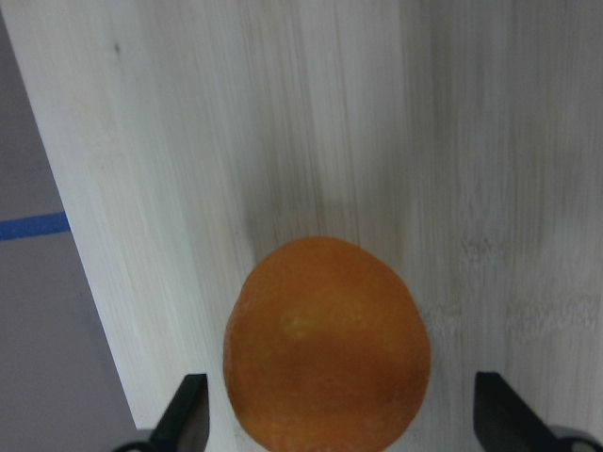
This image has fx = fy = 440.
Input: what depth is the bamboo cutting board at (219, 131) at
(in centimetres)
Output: That's 17.7 cm.
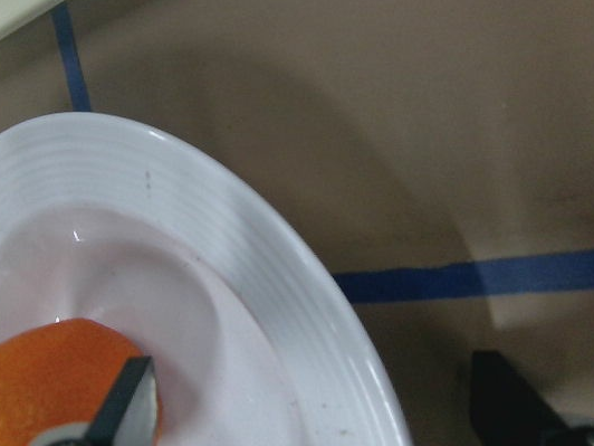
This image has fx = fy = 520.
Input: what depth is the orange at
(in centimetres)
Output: That's 16.6 cm.
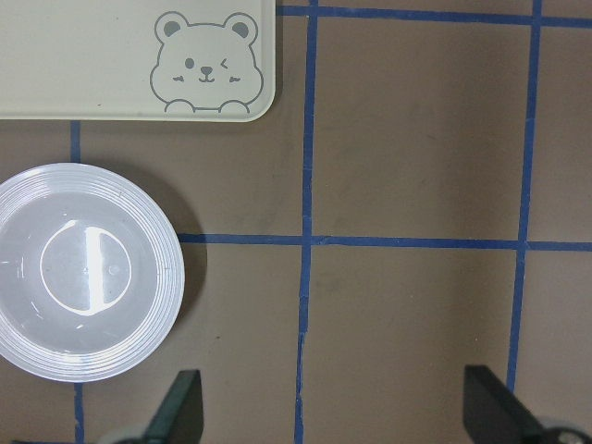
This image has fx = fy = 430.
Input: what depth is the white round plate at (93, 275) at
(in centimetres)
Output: That's 46.0 cm.
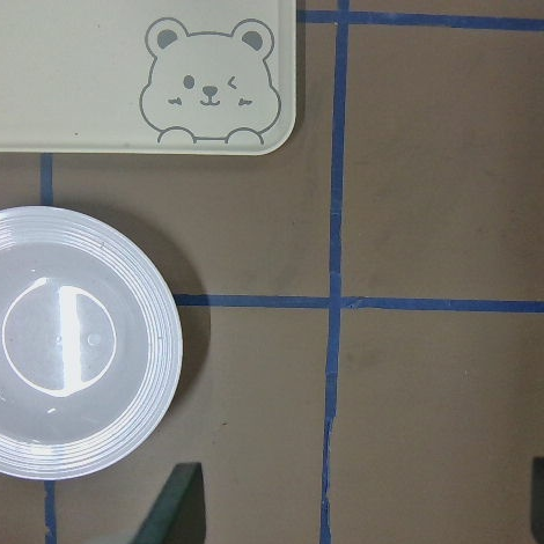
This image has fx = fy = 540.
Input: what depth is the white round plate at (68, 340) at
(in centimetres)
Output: That's 46.0 cm.
